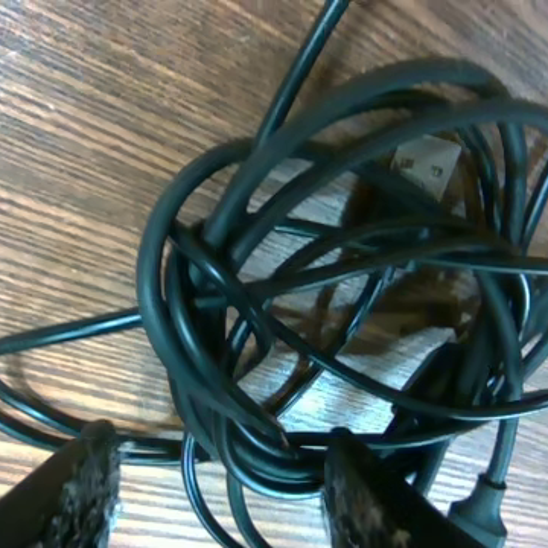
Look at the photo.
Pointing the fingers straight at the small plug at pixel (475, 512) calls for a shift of 64 mm right and 37 mm down.
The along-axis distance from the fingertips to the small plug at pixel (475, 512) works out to 15 mm.
